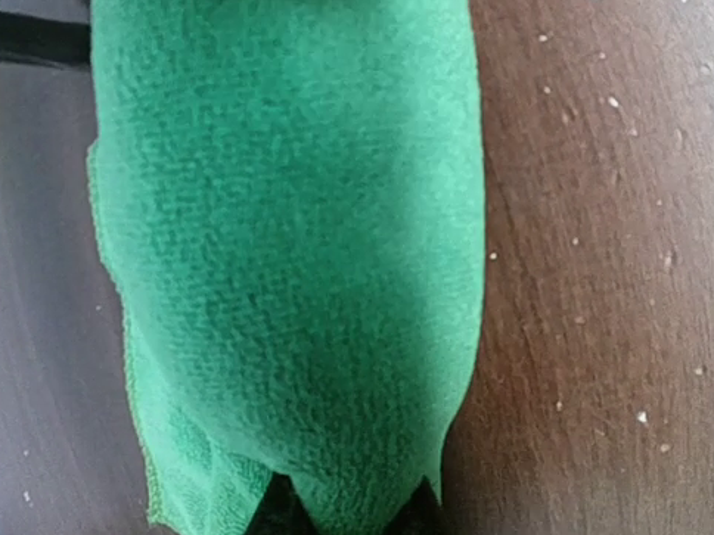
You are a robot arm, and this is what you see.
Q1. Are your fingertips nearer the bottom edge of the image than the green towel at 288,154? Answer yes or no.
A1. yes

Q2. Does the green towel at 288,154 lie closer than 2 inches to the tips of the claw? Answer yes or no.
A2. no

